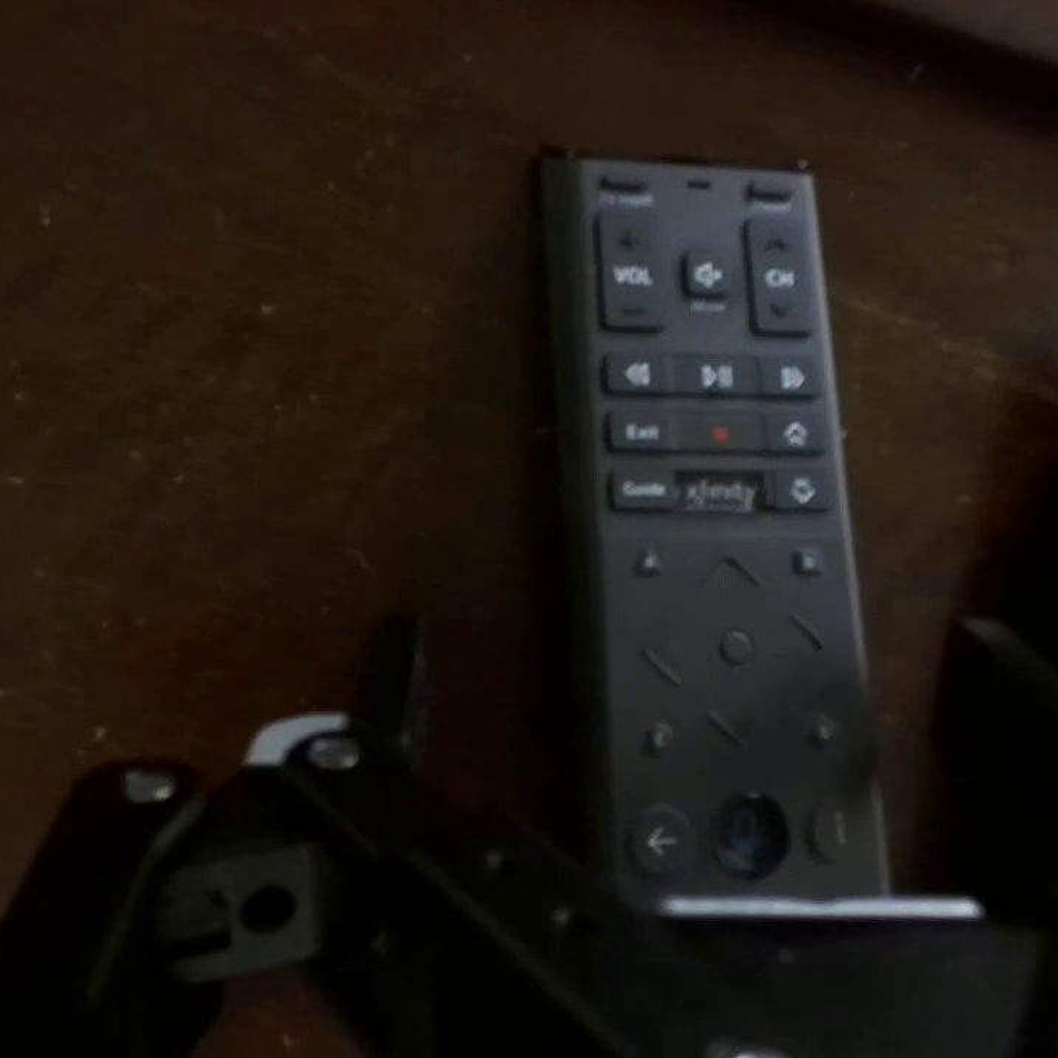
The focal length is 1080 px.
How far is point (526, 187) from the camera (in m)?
0.186
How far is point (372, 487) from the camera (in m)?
0.175
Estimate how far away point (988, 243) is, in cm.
20.1
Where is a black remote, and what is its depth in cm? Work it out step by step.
Position in the image: (720, 535)
Edge pixels: (567, 539), (848, 515)
Apparent size = √((848 - 567)² + (539 - 515)²) = 282 px
Physical size ≈ 4.4 cm
Distance from the camera = focal length · physical size / apparent size = 1080 · 4.4 / 282 = 16.9 cm
